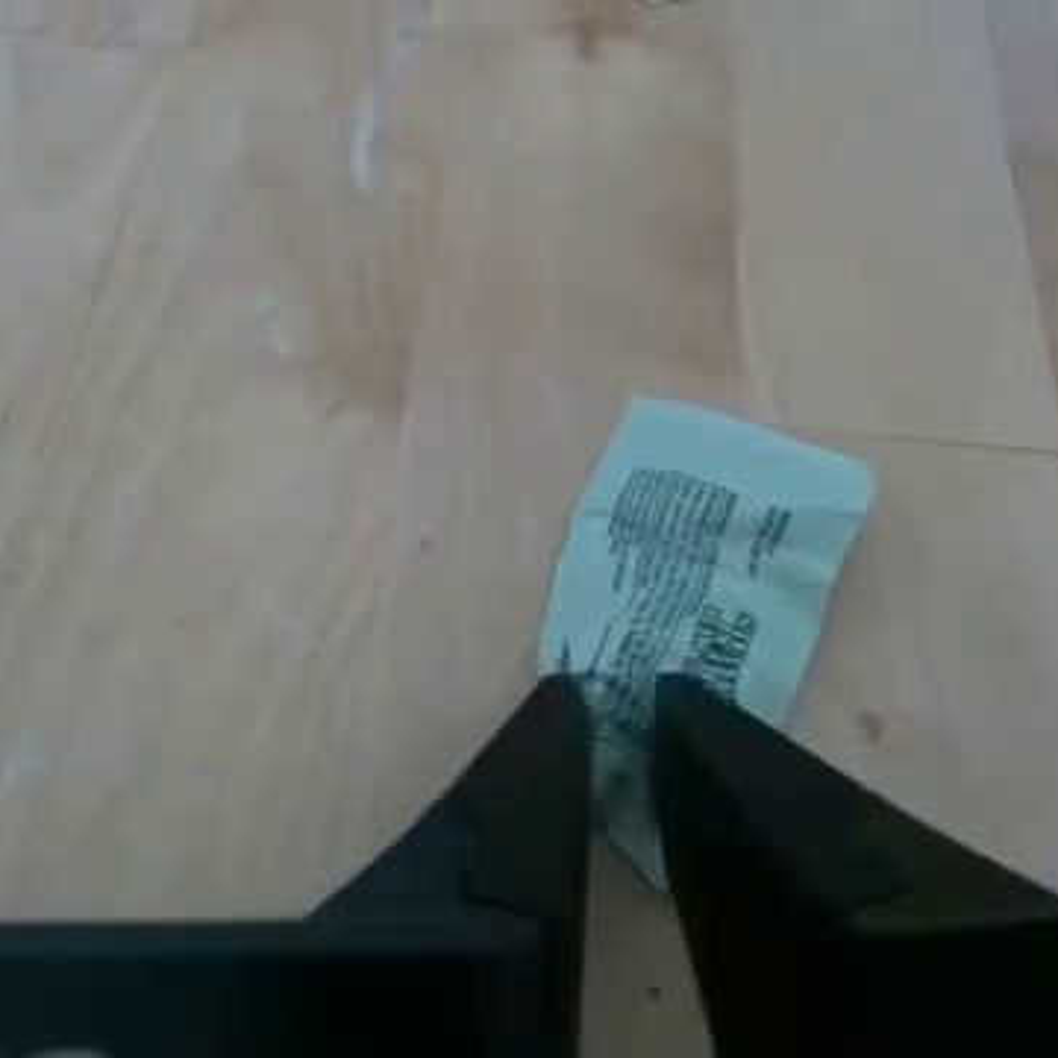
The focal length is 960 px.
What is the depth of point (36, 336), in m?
0.120
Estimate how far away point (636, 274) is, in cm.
12.8
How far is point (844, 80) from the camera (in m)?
0.145
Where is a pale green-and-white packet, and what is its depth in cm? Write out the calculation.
Pixel: (715, 559)
Edges: (604, 832), (752, 423)
Span in pixels = sqrt((752 - 604)**2 + (832 - 423)**2) = 435 px
Physical span ~ 4.8 cm
Distance from the camera = focal length * physical span / span in pixels = 960 * 4.8 / 435 = 10.6 cm
